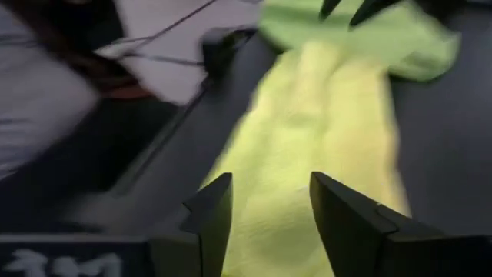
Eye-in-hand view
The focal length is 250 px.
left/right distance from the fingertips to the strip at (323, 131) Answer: right by 5.6 cm
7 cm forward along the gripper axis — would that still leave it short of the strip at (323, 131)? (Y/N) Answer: Y
